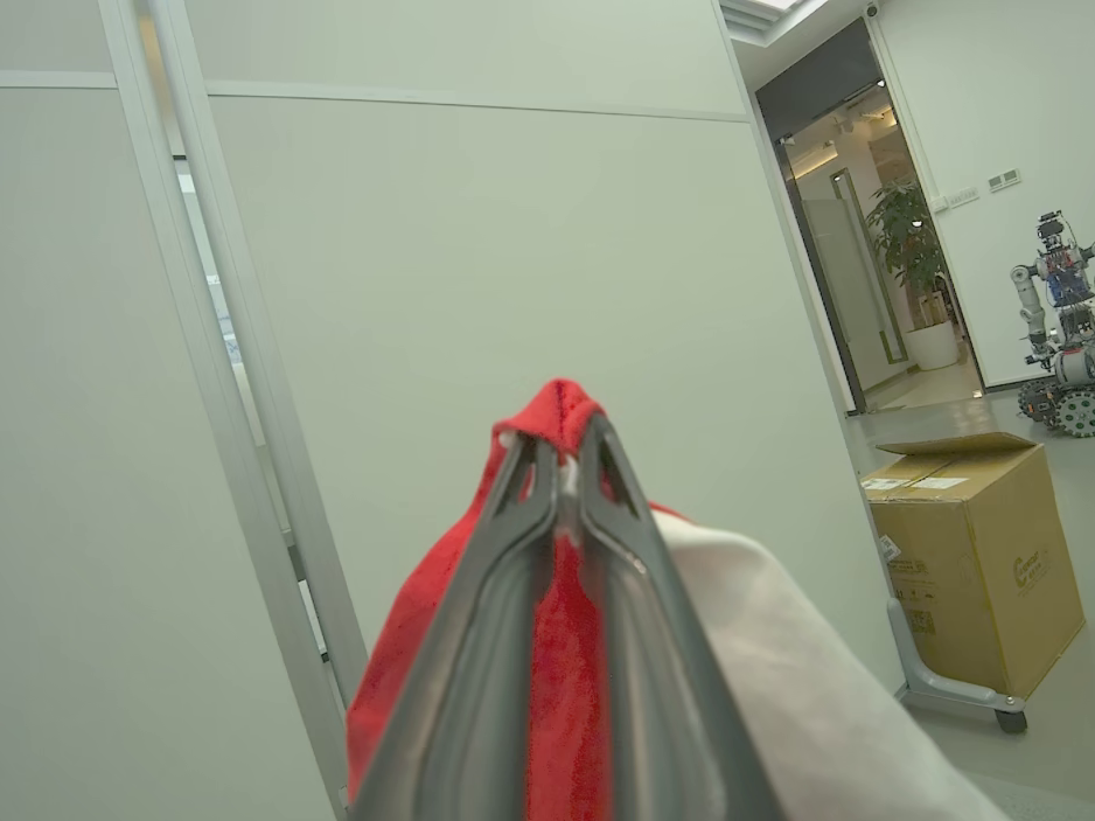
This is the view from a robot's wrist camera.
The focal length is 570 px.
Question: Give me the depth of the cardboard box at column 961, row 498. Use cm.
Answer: Its depth is about 91.4 centimetres.

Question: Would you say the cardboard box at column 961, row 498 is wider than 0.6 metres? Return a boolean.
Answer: False

